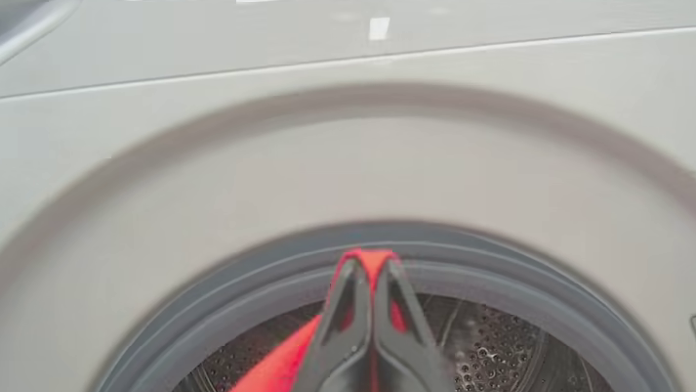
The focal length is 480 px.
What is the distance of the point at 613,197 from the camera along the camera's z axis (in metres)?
0.214

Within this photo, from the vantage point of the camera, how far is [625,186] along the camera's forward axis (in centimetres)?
21.5

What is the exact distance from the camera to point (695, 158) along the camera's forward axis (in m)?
0.202

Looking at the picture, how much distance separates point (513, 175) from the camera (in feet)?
0.695

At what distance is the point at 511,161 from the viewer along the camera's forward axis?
0.214 m
